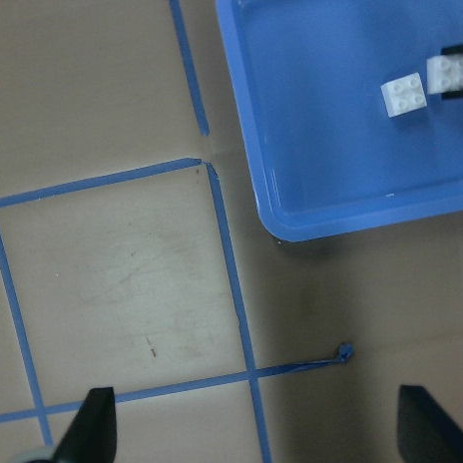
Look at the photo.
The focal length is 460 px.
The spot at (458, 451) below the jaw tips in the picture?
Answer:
Yes.
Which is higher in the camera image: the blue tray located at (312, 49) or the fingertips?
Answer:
The blue tray located at (312, 49).
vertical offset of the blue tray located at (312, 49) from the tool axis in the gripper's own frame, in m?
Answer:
0.198 m up.
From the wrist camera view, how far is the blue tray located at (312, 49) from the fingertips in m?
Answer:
~0.389 m.
